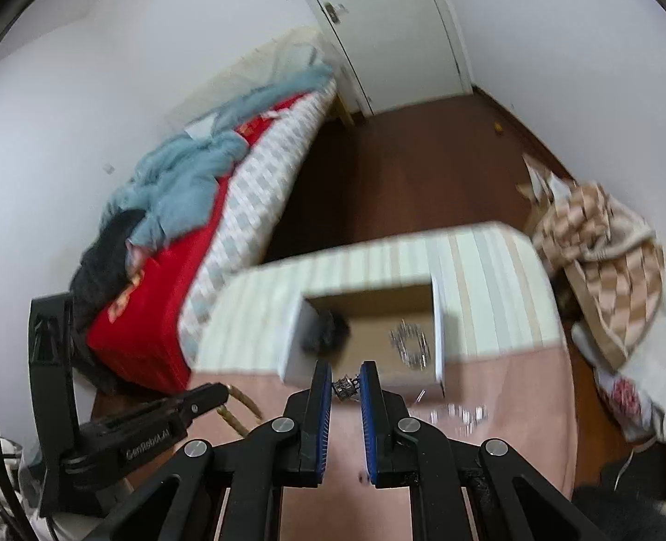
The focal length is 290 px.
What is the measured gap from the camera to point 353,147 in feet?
5.864

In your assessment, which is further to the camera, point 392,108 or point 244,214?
point 392,108

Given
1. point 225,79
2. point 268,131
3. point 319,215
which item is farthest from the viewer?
point 225,79

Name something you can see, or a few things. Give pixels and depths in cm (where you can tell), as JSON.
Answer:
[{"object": "silver chain", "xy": [345, 386]}, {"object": "pink cloth", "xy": [519, 414], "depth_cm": 23.0}]

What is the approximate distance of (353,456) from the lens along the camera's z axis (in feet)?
0.921

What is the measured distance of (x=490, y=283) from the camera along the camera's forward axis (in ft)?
1.124

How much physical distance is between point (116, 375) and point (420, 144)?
1.937 meters

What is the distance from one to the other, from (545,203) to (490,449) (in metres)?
0.865

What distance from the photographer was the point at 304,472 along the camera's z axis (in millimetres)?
58

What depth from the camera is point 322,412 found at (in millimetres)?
83

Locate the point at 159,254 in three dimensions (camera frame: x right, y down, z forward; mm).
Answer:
(-548, -61, 783)

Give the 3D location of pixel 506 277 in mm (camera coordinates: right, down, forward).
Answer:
(232, 5, 334)

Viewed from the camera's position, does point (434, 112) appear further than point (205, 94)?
No

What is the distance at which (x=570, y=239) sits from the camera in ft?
1.658

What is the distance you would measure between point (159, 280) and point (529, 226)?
105.0cm

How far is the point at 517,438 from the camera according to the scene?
215 millimetres

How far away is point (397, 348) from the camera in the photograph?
0.346 m

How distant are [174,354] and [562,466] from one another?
2.227 feet
